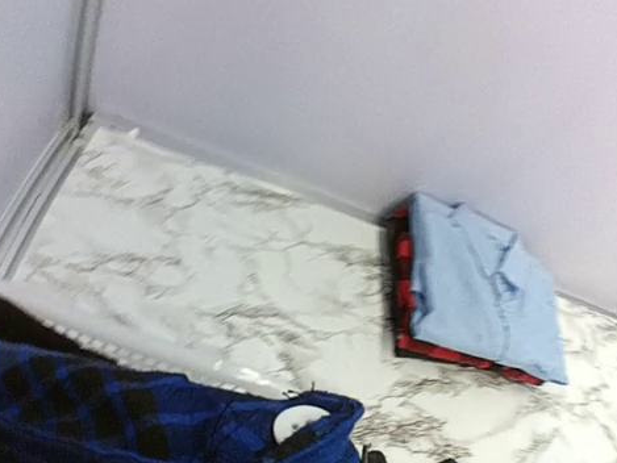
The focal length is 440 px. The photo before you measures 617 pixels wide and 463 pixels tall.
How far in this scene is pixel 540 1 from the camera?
0.40 metres

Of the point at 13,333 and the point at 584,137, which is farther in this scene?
the point at 584,137

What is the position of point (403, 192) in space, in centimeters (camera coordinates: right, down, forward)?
(13.7, -5.6, 63.0)

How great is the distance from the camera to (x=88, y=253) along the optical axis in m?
0.44

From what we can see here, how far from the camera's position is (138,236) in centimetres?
47.4

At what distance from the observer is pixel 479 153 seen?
1.844ft

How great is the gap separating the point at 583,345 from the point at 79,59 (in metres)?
0.94

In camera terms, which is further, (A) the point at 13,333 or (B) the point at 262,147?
(B) the point at 262,147

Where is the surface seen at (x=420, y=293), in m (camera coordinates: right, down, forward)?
(0.132, 0.074, 0.509)

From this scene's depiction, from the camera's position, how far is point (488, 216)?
0.65 metres

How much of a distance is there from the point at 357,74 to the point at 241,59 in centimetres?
13.8

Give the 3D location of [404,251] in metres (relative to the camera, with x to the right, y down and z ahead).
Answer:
(0.124, 0.026, 0.564)

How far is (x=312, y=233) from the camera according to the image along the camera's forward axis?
23.05 inches

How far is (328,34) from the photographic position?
1.522ft

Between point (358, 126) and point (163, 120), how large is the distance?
262mm

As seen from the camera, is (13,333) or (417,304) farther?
(417,304)

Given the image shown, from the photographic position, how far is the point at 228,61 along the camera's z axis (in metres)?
0.50

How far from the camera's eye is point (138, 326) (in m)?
0.41

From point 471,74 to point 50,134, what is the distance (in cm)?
54.2

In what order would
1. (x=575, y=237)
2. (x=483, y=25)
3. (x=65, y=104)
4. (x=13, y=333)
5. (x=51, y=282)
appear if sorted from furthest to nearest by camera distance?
(x=575, y=237)
(x=65, y=104)
(x=483, y=25)
(x=51, y=282)
(x=13, y=333)

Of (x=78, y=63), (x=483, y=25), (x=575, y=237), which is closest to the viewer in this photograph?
(x=483, y=25)

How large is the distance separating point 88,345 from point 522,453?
0.54 meters

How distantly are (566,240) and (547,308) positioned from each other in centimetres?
15.2
